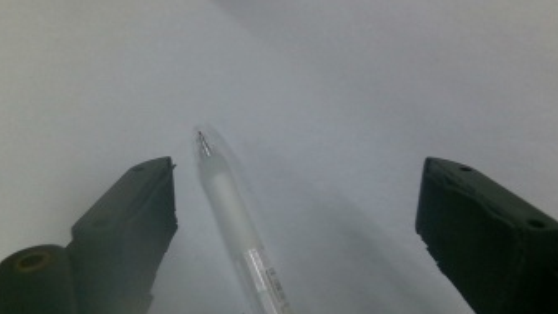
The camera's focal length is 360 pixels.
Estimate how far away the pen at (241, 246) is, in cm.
13.5
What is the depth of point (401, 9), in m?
0.170
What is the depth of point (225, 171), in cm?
14.7
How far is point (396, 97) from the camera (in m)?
0.154
